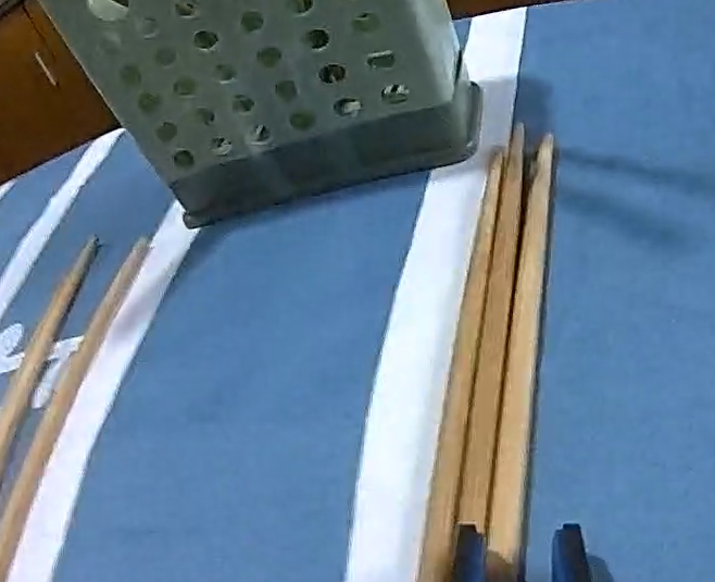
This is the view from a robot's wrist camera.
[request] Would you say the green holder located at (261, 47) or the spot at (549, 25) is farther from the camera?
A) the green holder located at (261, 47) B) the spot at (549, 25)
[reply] B) the spot at (549, 25)
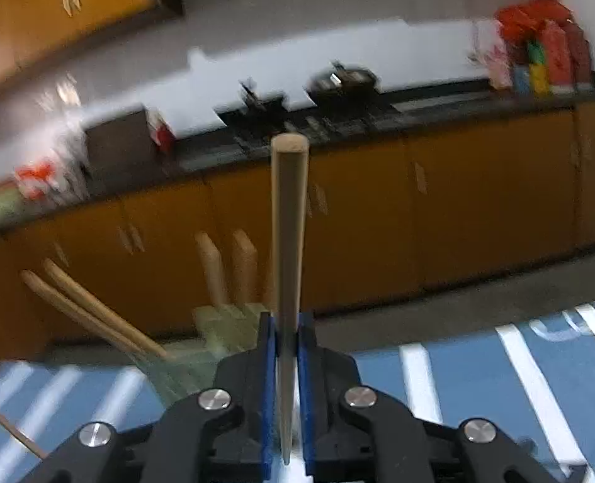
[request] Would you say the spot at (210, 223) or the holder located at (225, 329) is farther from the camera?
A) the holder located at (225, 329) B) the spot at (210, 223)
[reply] B) the spot at (210, 223)
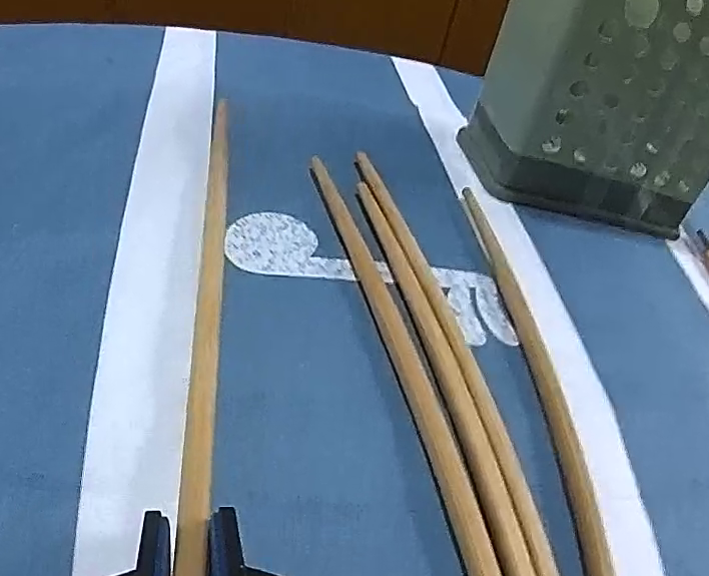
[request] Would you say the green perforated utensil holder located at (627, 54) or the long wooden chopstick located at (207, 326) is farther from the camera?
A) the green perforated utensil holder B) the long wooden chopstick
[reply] A) the green perforated utensil holder
